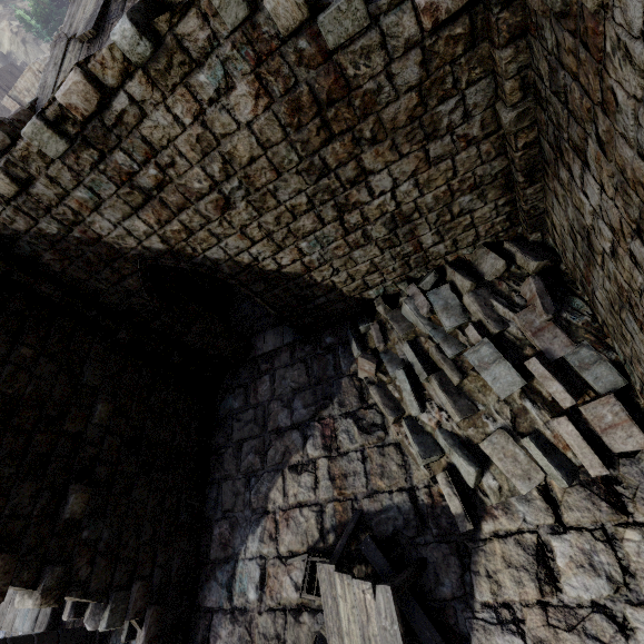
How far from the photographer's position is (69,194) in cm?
576

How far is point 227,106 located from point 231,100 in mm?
98

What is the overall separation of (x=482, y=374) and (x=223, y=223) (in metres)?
5.07

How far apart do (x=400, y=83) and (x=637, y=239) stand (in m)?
3.28

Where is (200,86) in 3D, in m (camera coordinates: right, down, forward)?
(-1.55, -3.02, 4.60)

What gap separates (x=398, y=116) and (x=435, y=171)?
1.13 meters

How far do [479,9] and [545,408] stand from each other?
5260 millimetres

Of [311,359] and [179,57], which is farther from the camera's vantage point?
[311,359]

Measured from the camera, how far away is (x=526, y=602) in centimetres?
478

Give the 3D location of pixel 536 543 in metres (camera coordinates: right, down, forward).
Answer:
(3.07, 3.17, 5.03)

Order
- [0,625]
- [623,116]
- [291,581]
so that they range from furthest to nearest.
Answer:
[0,625] > [291,581] > [623,116]

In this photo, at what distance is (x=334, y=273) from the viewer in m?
7.55

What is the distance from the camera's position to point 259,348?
33.1ft

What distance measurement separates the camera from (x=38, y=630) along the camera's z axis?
9607 mm

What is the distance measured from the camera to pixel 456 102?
481 cm

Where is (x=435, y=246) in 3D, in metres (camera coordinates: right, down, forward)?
(2.24, -1.49, 7.00)

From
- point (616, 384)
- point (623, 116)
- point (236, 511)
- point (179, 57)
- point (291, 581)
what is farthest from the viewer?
point (236, 511)

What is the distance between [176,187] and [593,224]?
5.77m

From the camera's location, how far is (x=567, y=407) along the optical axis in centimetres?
525

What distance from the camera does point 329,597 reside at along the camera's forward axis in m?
5.52

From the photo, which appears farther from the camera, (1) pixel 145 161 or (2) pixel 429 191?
(2) pixel 429 191

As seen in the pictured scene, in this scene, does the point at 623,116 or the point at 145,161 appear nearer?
the point at 623,116

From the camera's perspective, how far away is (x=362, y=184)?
19.0 feet
